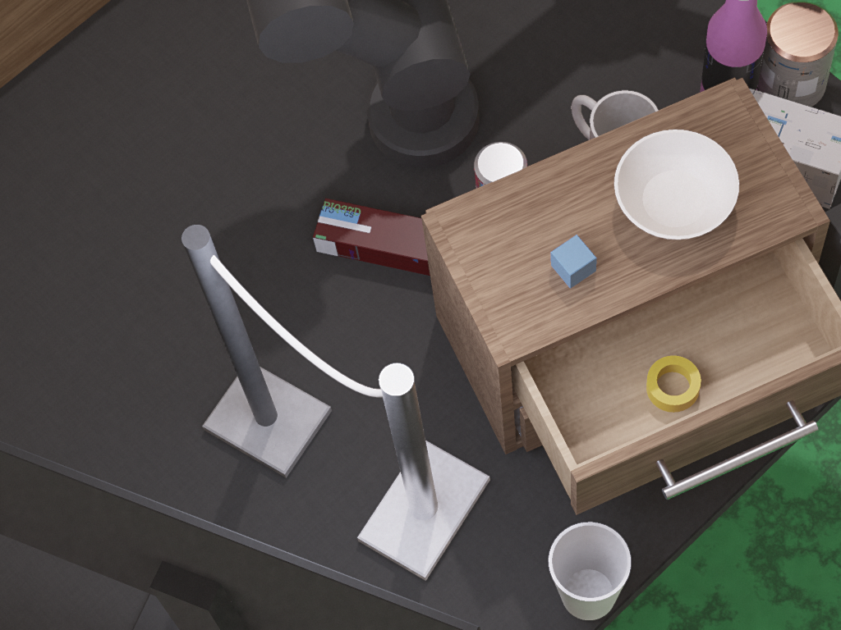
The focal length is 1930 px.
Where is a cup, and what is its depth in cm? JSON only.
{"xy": [589, 568], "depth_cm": 188.5}
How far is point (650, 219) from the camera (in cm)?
178.1
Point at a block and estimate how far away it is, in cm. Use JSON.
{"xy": [573, 261], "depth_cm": 174.2}
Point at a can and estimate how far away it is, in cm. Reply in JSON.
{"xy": [798, 52], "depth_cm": 198.6}
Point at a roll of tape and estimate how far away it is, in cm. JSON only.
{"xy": [680, 368], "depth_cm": 182.4}
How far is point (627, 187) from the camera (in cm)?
178.3
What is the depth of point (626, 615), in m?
2.519
